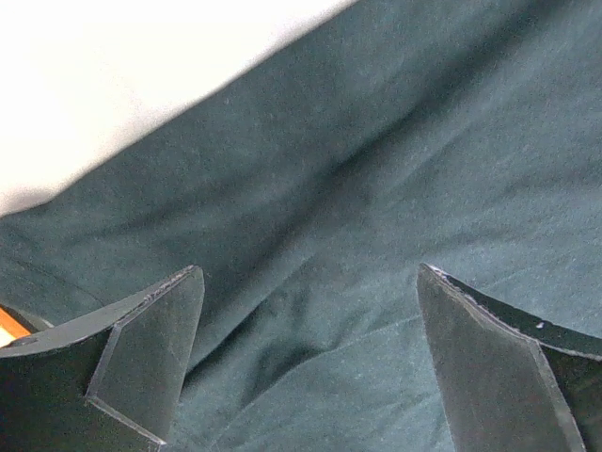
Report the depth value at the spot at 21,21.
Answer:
The depth is 142 mm.
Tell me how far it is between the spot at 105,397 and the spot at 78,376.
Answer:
They're about 13 mm apart.
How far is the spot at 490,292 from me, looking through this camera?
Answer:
About 189 mm.
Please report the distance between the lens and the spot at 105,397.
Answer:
The spot at 105,397 sits about 80 mm away.
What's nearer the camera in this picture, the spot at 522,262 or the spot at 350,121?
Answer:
the spot at 350,121
